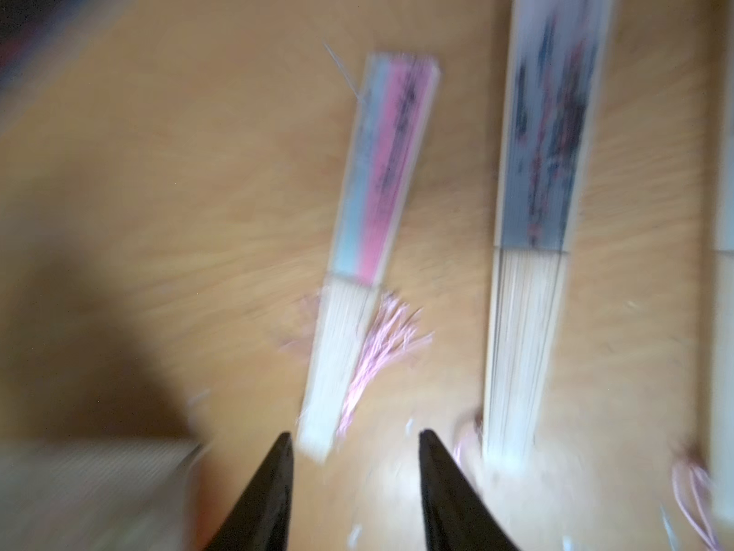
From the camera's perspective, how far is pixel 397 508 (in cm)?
19.3

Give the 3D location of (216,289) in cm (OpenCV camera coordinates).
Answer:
(-11.6, 1.0, 22.8)

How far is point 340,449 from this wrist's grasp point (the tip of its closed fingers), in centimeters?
12.1

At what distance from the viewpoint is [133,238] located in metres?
0.253

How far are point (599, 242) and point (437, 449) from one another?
12.7 centimetres

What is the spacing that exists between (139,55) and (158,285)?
176mm

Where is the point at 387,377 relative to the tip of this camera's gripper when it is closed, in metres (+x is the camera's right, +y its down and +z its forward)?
(0.018, 0.007, 0.094)

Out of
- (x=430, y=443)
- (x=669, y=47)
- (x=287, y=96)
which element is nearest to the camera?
(x=430, y=443)

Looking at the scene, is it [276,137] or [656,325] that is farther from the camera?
[276,137]

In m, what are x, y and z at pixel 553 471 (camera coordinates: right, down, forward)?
(0.095, 0.094, 0.166)

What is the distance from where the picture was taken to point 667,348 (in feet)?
0.489

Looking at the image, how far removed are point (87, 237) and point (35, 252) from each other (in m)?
0.093

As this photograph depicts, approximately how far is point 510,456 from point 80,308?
0.381 metres

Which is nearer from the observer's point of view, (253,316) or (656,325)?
(656,325)

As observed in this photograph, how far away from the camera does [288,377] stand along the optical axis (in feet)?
0.693

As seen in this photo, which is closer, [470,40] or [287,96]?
[470,40]

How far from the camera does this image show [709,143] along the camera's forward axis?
0.458 feet

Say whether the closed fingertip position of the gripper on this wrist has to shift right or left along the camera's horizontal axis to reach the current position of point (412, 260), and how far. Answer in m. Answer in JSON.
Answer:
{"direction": "right", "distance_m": 0.032}

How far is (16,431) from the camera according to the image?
33.5cm

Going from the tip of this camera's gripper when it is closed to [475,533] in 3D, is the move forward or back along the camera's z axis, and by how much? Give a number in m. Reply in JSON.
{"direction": "back", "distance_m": 0.033}

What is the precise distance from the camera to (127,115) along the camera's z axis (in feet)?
0.808

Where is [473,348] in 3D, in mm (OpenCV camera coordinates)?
(57, 37, 173)

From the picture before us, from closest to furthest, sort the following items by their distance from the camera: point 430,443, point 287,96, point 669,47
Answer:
1. point 430,443
2. point 669,47
3. point 287,96

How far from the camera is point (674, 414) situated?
0.150 m

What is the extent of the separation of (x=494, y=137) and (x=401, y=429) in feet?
0.526

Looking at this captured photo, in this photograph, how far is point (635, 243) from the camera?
14.9cm

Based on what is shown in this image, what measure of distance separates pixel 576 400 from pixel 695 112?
12.8 cm
